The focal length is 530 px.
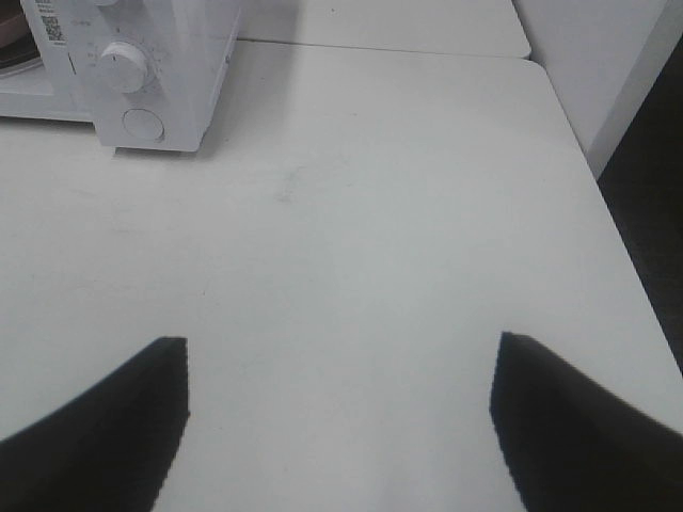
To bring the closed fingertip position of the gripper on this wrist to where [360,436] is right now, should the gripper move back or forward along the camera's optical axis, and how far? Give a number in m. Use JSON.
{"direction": "forward", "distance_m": 0.237}

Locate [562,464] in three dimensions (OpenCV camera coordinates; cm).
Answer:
(3.7, 3.9, 9.0)

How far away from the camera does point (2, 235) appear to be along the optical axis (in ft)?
1.496

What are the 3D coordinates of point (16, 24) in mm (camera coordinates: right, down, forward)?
(-321, -209, 532)

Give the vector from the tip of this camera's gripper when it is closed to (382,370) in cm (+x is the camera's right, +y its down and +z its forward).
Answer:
(3.0, 6.8, 27.1)

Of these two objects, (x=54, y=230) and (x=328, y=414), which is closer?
(x=328, y=414)

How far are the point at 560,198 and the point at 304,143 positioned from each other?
10.39 inches

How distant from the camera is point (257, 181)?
20.39 inches

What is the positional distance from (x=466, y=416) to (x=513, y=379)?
11.19 inches

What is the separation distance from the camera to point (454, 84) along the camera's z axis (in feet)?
2.140

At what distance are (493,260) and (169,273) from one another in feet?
0.907

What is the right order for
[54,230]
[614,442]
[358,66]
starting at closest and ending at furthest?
[614,442] → [54,230] → [358,66]

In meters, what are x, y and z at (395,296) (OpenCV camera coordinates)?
(0.044, 0.050, 0.436)

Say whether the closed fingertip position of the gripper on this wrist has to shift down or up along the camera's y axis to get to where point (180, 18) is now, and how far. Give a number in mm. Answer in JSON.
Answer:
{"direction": "up", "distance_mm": 205}

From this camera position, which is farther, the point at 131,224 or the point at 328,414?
the point at 131,224

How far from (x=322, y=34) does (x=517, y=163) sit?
32.2 centimetres

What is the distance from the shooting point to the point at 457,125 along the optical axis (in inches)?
23.58

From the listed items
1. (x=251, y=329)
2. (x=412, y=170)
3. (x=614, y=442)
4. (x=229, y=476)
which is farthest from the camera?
(x=412, y=170)

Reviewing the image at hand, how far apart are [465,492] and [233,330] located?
0.196m

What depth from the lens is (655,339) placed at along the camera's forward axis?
0.424m

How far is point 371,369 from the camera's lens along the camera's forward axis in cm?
39.1

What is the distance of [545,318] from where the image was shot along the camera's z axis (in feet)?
1.414

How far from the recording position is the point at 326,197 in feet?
1.666

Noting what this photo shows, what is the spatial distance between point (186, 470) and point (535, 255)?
1.082 ft

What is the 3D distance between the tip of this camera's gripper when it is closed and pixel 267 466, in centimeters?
25.6

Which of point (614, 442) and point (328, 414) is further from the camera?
point (328, 414)

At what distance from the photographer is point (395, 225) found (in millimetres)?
489
